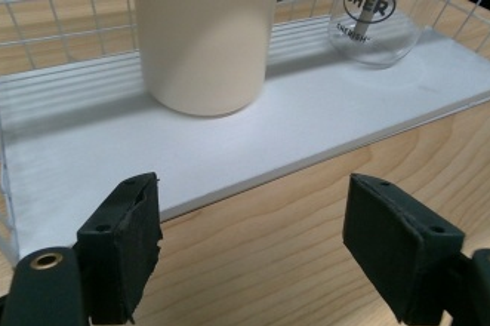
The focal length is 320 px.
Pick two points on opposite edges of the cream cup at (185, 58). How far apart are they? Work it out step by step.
Actual span ≈ 7.8 cm
Edges: (141, 58), (267, 58)
Span in pixels = 267 - 141 = 126 px
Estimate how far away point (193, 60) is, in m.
0.181
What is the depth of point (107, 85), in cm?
22.8
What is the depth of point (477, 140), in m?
0.245
